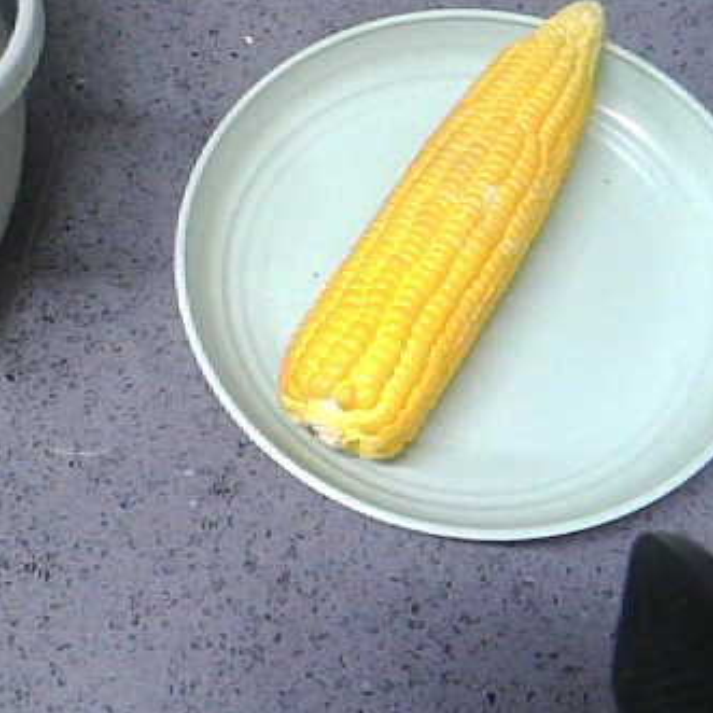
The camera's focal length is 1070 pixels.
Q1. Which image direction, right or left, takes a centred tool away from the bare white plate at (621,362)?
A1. left

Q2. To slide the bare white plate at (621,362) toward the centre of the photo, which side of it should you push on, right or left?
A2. right

